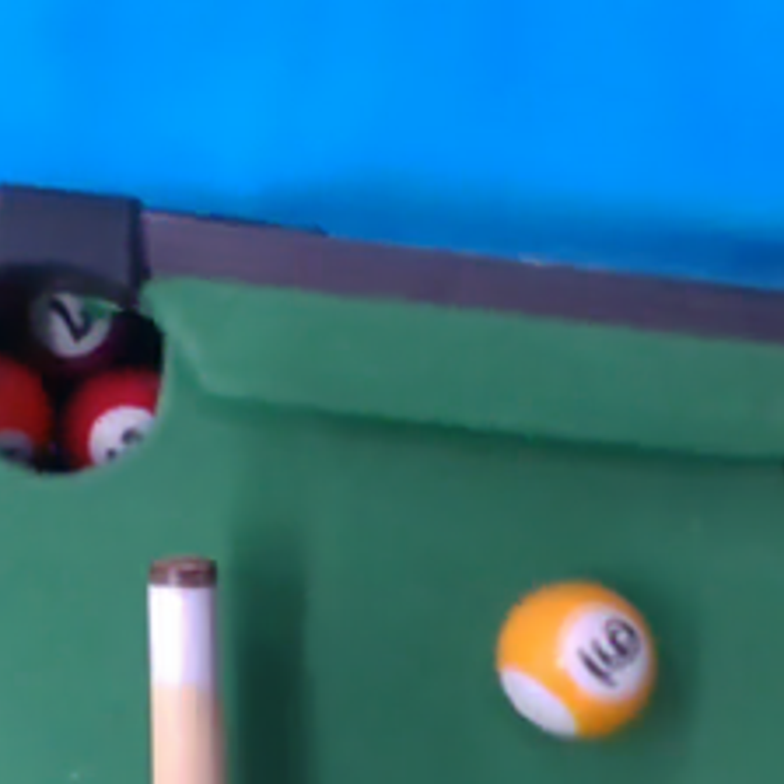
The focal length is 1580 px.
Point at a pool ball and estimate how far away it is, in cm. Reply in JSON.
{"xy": [579, 663], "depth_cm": 25.6}
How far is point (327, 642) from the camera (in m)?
0.279
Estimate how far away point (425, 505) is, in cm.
27.6
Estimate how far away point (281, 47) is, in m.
0.316
